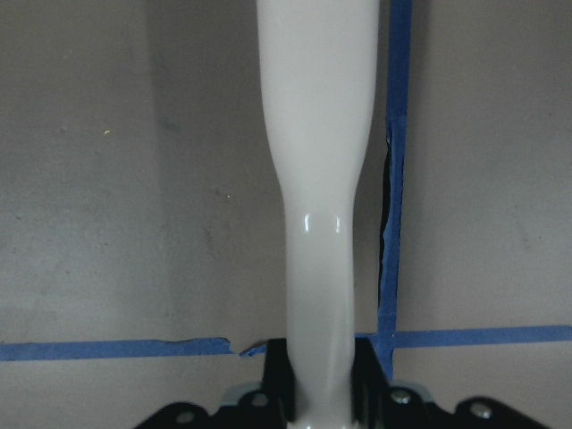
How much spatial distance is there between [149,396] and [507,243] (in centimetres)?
20.9

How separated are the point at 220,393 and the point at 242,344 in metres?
0.032

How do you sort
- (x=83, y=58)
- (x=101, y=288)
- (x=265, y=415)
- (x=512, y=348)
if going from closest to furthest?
(x=265, y=415), (x=83, y=58), (x=101, y=288), (x=512, y=348)

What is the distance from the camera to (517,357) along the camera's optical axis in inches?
9.17

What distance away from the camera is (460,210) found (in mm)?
211

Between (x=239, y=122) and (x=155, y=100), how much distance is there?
0.040 m

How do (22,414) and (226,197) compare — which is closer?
(226,197)

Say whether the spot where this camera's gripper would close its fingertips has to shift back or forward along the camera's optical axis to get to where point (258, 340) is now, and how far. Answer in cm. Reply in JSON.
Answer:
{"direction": "forward", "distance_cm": 6.2}

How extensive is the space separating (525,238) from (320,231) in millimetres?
141

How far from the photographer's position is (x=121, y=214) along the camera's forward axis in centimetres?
20.2

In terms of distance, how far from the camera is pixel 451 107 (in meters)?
0.199

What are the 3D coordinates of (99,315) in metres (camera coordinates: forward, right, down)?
(0.213, -0.099, 0.053)

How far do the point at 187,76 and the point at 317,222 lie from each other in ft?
0.337

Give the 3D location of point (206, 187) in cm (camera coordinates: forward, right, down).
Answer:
(20.1, -4.2, -1.2)

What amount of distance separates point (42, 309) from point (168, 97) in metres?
0.126

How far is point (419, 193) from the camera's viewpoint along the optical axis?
208 millimetres

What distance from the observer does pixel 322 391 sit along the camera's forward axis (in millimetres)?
132

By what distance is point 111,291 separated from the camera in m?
0.210

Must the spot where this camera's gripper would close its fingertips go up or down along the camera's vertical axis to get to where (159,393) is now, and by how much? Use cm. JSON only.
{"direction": "down", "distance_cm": 3.9}

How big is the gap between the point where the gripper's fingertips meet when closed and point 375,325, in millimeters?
72

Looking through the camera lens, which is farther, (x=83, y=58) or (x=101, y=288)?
(x=101, y=288)

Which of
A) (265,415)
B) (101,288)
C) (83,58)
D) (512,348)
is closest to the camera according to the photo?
(265,415)

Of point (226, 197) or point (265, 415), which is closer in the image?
point (265, 415)

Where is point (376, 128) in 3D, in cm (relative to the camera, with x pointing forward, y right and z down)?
(19.9, 4.1, -4.0)

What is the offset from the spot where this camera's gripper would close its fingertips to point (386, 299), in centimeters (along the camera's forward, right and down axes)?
(6.0, 4.0, -1.3)

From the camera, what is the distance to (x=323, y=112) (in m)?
0.130

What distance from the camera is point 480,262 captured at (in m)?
0.218
